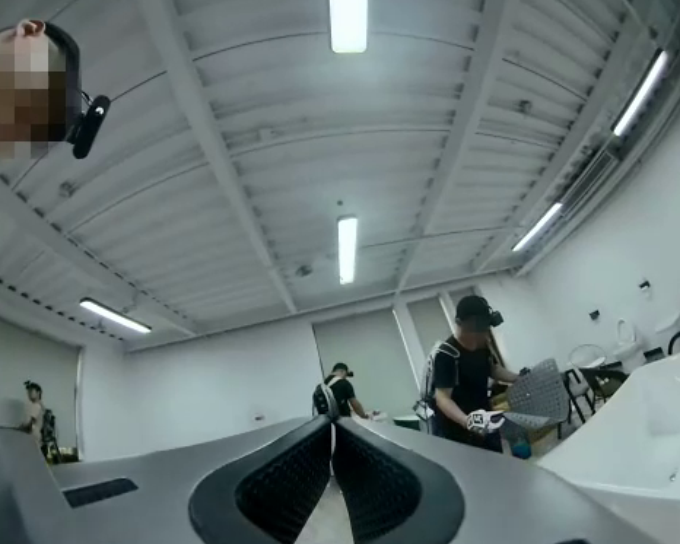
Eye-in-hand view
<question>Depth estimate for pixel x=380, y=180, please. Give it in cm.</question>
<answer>205.1 centimeters</answer>
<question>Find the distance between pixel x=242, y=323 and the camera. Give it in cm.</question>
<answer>350.8 centimeters</answer>
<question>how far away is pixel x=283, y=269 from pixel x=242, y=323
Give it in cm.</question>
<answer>144.8 centimeters</answer>
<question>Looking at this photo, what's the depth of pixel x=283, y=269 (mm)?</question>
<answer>2855 millimeters</answer>
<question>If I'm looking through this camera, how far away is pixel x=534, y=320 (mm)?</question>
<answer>3570 millimeters</answer>
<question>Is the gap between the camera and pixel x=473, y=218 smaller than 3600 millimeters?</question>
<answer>yes</answer>
